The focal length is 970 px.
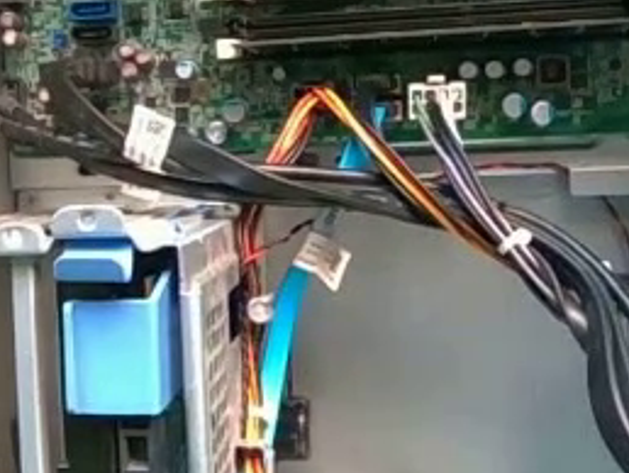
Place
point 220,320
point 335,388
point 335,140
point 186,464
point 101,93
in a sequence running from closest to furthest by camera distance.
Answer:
point 186,464 → point 220,320 → point 335,140 → point 101,93 → point 335,388

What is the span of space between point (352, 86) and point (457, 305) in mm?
93

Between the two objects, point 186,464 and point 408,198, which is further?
point 408,198

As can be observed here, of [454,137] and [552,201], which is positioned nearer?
[454,137]

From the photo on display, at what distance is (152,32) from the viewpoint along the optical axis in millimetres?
349

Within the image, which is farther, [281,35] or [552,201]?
[552,201]

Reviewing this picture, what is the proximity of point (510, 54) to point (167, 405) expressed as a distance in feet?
0.598

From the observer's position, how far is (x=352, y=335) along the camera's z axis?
14.75 inches

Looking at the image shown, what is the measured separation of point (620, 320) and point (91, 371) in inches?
5.75

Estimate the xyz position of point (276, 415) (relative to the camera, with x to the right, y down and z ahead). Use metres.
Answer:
(-0.012, 0.056, 0.305)

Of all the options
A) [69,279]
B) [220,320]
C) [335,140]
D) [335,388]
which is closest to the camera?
[69,279]

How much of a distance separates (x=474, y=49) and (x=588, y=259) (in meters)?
0.087

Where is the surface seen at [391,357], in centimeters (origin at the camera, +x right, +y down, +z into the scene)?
(2.8, 4.5, 37.4)

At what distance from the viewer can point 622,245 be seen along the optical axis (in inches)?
14.12

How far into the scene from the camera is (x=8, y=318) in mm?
366

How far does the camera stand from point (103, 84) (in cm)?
33.8

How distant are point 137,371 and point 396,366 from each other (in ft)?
0.567

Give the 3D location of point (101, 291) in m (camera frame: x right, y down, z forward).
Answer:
(-0.049, 0.013, 0.218)

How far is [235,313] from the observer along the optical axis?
0.288m

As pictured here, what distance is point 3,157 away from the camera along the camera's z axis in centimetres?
35.9

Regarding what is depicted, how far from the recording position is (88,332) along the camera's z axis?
0.711 feet

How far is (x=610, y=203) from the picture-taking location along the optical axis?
35.5 cm
